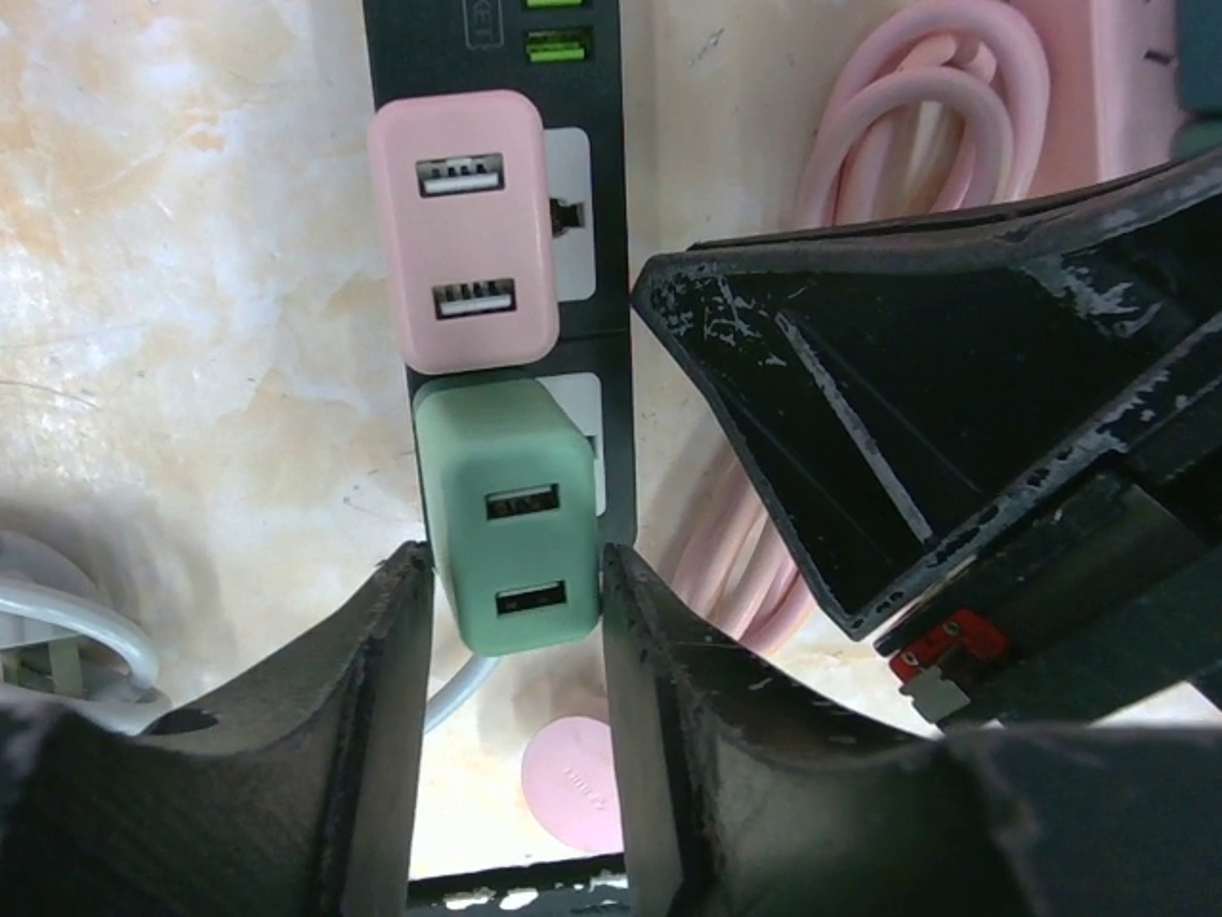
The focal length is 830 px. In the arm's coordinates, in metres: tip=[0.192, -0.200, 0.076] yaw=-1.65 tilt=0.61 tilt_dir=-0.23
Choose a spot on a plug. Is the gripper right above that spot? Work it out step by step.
Plug: pixel (455, 144)
Where the gripper would land: (517, 565)
Offset right in the image ≈ -0.011 m
Offset up in the image ≈ 0.070 m
Image right, in the arm's axes = (cos(yaw), sin(yaw)) = (cos(-1.65), sin(-1.65)) = (-0.079, -0.997)
Image up, in the arm's axes = (-sin(yaw), cos(yaw)) = (0.997, -0.079)
Move = offset right × image right + offset up × image up = -0.011 × (-0.079, -0.997) + 0.070 × (0.997, -0.079) = (0.071, 0.005) m
New position = tip + move = (0.192, -0.200) + (0.071, 0.005) = (0.263, -0.195) m
Length of the move = √(0.071² + 0.005²) = 0.071 m
Lined up (within 0.02 m)? 0.071 ≥ 0.02, so no
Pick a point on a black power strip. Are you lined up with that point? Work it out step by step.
Black power strip: pixel (451, 46)
Where the gripper would land: (517, 565)
Offset right in the image ≈ -0.009 m
Offset up in the image ≈ 0.092 m
Image right, in the arm's axes = (cos(yaw), sin(yaw)) = (cos(-1.65), sin(-1.65)) = (-0.079, -0.997)
Image up, in the arm's axes = (-sin(yaw), cos(yaw)) = (0.997, -0.079)
Move = offset right × image right + offset up × image up = -0.009 × (-0.079, -0.997) + 0.092 × (0.997, -0.079) = (0.092, 0.002) m
New position = tip + move = (0.192, -0.200) + (0.092, 0.002) = (0.284, -0.198) m
Length of the move = √(0.092² + 0.002²) = 0.092 m
Lined up (within 0.02 m)? 0.092 ≥ 0.02, so no
